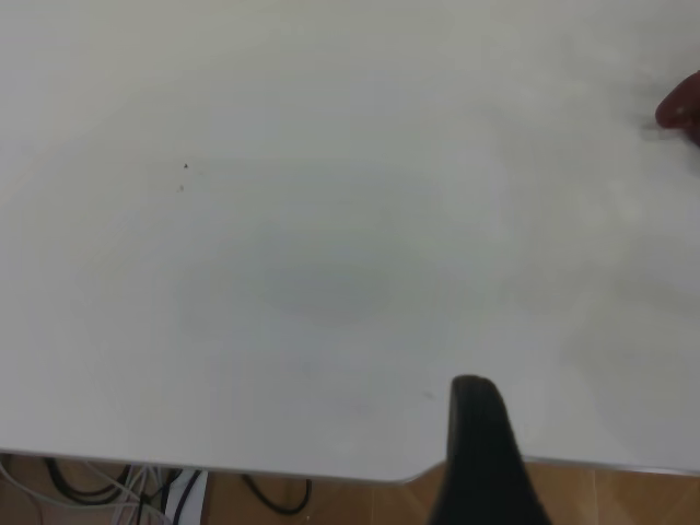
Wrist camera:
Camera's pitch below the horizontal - 64°
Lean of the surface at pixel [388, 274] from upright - 90°
